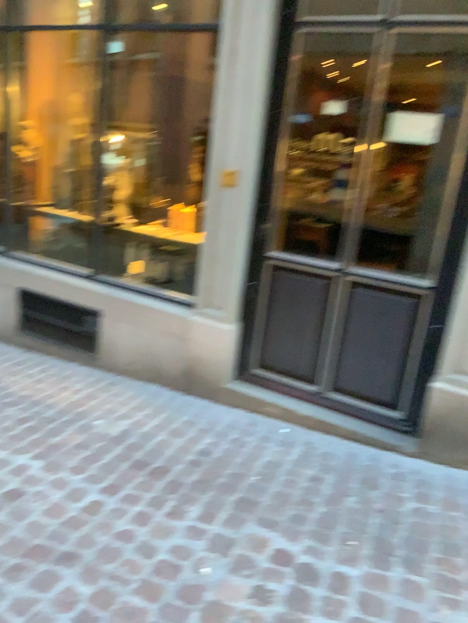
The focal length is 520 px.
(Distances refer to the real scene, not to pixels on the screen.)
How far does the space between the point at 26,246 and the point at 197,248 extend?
158cm

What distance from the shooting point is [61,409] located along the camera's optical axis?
2781 millimetres

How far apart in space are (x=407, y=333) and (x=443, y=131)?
93cm

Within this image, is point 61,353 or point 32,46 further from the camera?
point 32,46

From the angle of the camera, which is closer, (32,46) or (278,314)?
(278,314)

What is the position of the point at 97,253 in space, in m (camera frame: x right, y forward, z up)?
(-0.91, 3.50, 0.35)

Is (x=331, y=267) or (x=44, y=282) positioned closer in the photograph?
(x=331, y=267)

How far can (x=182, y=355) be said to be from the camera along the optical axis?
9.88 feet

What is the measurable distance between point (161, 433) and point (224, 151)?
57.5 inches

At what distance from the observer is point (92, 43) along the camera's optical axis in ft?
14.0

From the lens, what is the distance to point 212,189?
2.74m

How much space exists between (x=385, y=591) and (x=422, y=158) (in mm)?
1765

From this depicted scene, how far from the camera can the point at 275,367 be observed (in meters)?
2.87

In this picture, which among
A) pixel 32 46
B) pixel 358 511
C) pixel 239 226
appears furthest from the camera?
pixel 32 46

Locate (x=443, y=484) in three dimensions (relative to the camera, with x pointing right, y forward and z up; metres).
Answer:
(0.90, 2.21, -0.77)

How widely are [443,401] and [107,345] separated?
199 cm

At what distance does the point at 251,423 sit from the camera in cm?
272

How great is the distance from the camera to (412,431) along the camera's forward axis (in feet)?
8.25

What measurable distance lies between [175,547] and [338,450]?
0.99 metres

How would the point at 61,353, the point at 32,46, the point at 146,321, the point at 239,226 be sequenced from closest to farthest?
the point at 239,226, the point at 146,321, the point at 61,353, the point at 32,46

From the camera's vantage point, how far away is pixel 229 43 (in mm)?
2539

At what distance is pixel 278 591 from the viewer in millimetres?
1619

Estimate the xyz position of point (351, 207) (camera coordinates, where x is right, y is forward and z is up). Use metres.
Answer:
(0.57, 2.51, 0.47)
